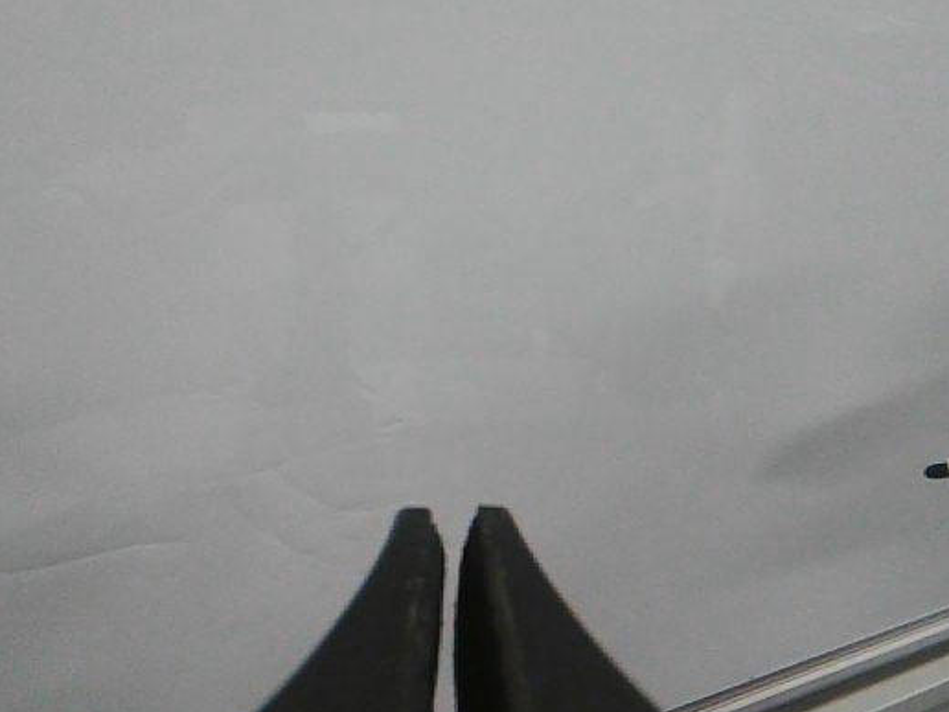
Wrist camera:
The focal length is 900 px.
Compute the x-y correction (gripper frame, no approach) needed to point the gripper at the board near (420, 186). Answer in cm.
Left by 0.6 centimetres; up by 2.4 centimetres

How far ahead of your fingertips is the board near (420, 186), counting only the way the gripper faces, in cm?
Approximately 11.9 centimetres

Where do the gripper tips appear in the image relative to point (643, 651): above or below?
Above

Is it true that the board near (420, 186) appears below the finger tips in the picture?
No

